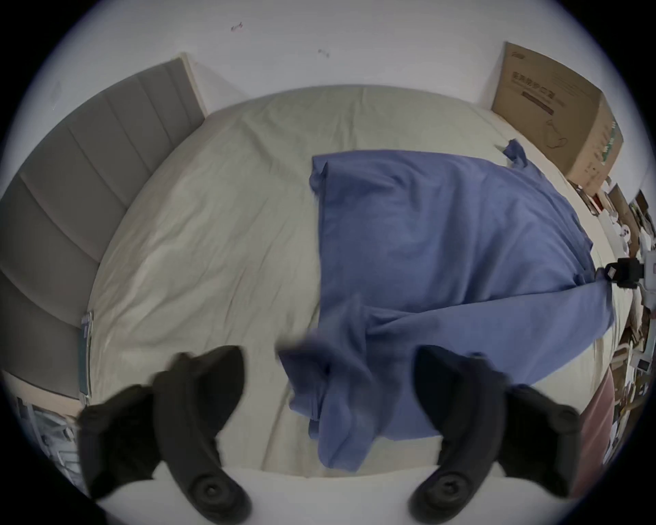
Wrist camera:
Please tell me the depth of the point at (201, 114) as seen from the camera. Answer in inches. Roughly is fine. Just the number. 22
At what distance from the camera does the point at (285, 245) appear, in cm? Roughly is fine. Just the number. 20
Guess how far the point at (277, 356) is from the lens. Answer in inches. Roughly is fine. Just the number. 6
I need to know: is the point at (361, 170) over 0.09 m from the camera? Yes.
